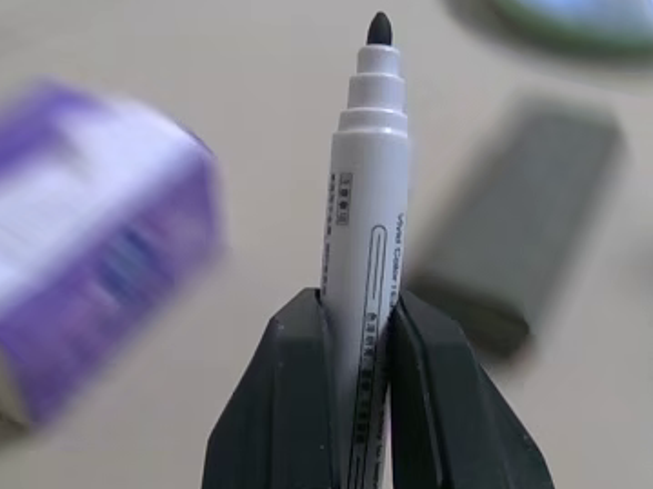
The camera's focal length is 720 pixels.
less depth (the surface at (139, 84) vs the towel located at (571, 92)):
no towel in this image
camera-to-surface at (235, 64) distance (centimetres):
44.2
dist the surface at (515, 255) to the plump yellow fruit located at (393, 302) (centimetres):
not visible
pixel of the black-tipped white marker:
(359, 279)
